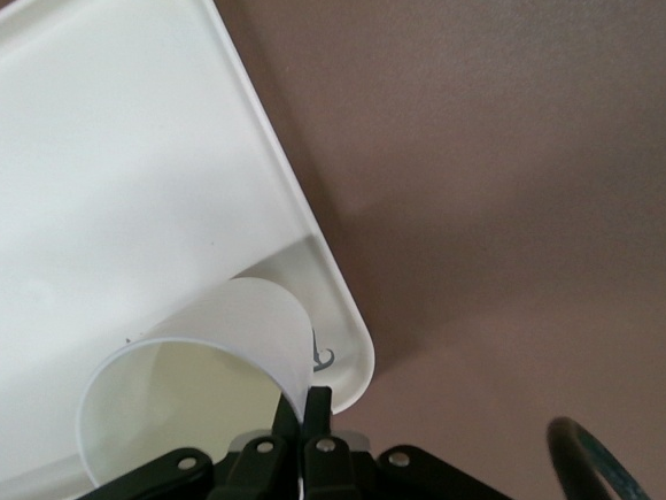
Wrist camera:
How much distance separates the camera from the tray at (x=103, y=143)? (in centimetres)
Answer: Close to 19.5 centimetres.
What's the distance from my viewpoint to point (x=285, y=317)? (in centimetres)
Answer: 17.6 centimetres or so.
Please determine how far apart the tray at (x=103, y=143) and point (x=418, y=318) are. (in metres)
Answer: ~0.163 metres
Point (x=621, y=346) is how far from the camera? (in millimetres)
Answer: It's 204 millimetres away.
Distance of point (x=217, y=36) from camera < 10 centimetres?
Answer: no
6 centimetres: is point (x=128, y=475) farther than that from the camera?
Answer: yes
